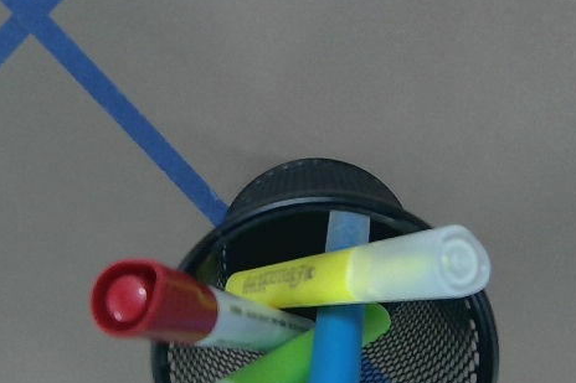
Stitching this image onto the left end of a panorama, would the red cap at [142, 298] sit nearer the stitch line than the far edge?
[A] yes
[B] no
B
Suppose a fan blew on the red cap at [142, 298] from the side that faces away from the centre of the picture. Which way would it get pushed, left or right?
[A] left
[B] right
B
